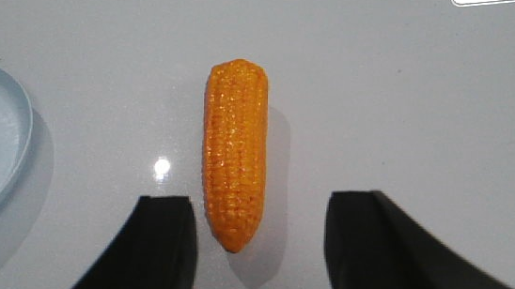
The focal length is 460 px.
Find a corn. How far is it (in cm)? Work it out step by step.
Pixel: (237, 84)
Edge pixels: (231, 251), (237, 59)
Size in the image = √((237 − 231)² + (251 − 59)²) = 192 px
Actual size ≈ 13.4 cm
Distance = focal length × actual size ÷ size in the image = 460 × 13.4 ÷ 192 = 32.1 cm
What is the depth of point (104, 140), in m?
0.358
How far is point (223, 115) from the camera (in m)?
0.309
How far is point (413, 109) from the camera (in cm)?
34.6
